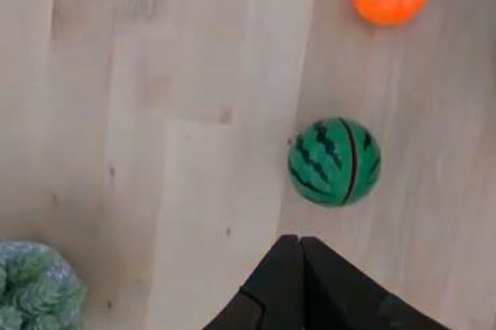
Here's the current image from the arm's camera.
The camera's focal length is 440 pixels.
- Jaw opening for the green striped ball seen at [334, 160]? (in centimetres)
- Approximately 5.9 cm
